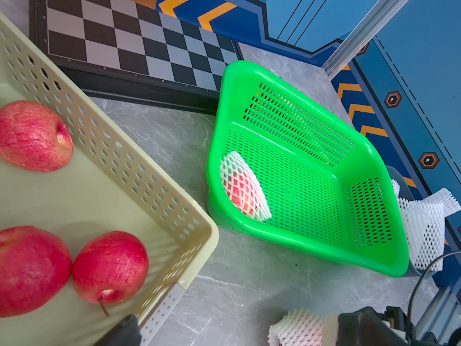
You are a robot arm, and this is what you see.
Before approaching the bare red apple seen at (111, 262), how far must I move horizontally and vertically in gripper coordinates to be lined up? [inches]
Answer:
4.6 inches to the left / 1.7 inches down
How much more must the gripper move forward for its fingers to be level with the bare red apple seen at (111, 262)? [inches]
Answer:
3.3 inches
